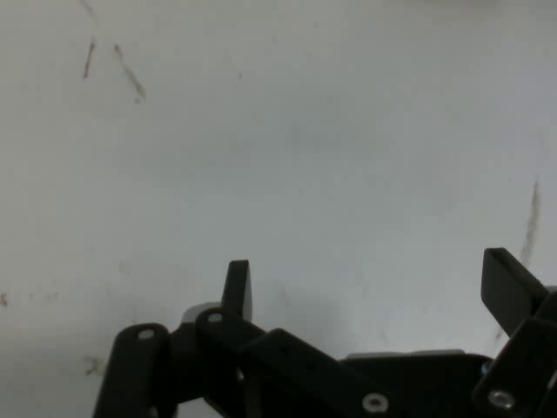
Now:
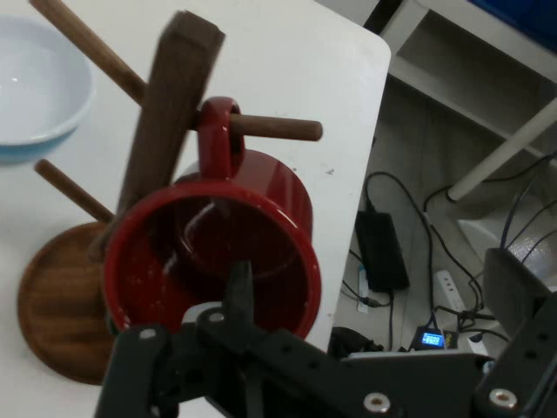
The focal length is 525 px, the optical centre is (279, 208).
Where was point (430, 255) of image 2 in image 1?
out of view
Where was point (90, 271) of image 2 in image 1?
out of view
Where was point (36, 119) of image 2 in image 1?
out of view
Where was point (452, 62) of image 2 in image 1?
out of view
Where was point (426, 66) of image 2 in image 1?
out of view
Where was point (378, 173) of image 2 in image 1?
out of view
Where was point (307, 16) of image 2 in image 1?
out of view
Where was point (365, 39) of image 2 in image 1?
out of view
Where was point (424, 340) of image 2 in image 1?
out of view
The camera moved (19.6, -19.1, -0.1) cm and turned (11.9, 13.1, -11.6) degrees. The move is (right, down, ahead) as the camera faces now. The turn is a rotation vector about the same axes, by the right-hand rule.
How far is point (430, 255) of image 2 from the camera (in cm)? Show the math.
Match in image 1: out of view, so can't triangulate
Depth by eye ≈ 139.6 cm
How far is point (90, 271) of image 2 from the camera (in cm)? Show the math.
Match in image 1: out of view, so can't triangulate
Depth by eye ≈ 44.3 cm
